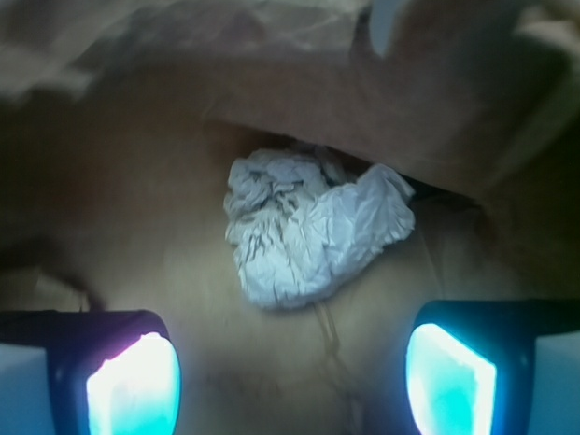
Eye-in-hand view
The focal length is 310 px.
Can you tell how far the white paper @ (x=310, y=233) is from the camera, in centimetres? A rough figure will do. Digits only. 10
Can you tell how far the point at (x=227, y=310) is from the camera, in centimetres? A rough figure will do. Digits only. 13
Can you tell how far the point at (x=206, y=246) is from the camera, in centimetres? A rough figure will do. Digits only. 14
